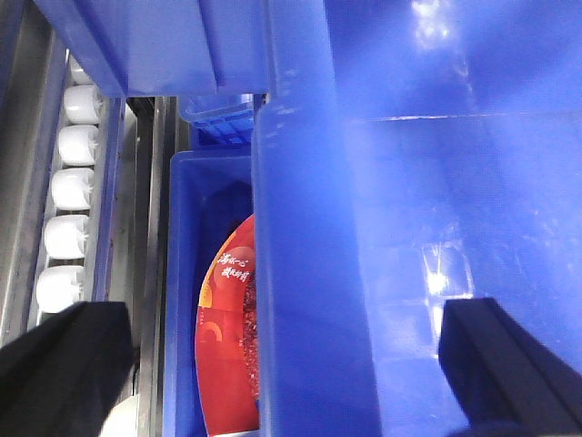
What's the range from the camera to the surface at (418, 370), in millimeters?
259
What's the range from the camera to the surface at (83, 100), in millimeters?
365
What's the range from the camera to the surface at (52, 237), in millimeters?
325
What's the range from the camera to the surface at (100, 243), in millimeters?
335
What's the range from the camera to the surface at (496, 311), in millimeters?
101
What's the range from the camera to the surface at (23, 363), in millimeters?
86
